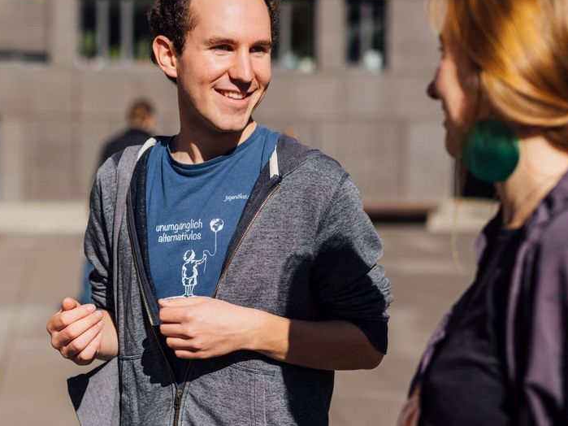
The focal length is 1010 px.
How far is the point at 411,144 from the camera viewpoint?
1233 inches

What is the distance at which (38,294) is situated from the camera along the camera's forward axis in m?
11.5

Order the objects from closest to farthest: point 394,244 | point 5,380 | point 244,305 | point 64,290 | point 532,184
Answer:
point 532,184 → point 244,305 → point 5,380 → point 64,290 → point 394,244

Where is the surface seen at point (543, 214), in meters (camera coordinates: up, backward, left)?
(0.00, -1.44, -0.37)

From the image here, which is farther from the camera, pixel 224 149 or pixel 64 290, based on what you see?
pixel 64 290

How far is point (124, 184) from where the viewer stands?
2.38 m

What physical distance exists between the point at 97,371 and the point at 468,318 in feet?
3.62

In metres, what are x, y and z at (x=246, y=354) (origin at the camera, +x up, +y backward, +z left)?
(-0.30, -2.17, 0.08)

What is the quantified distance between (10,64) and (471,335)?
30023 millimetres

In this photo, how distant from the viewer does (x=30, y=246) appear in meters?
17.8

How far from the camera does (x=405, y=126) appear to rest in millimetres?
31245

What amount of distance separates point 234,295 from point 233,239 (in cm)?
12

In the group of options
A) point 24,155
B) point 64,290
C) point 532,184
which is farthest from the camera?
point 24,155

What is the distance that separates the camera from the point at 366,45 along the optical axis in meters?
31.8

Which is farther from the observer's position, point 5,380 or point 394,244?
point 394,244

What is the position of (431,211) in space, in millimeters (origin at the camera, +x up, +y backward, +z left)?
(27, -22843, -3346)

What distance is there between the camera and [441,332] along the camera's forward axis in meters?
1.64

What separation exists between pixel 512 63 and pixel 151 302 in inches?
42.1

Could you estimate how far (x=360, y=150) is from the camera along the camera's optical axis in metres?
31.1

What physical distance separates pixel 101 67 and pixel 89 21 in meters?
1.59

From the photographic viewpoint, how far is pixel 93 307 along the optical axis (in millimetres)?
2264

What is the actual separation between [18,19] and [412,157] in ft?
41.3

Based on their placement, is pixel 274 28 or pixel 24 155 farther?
pixel 24 155
